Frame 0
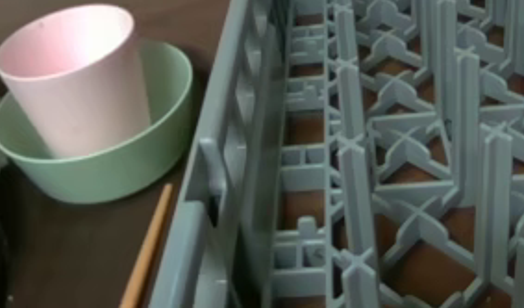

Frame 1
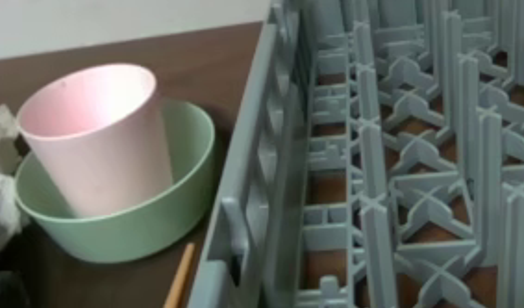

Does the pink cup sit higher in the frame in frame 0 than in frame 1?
yes
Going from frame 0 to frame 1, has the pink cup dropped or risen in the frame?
dropped
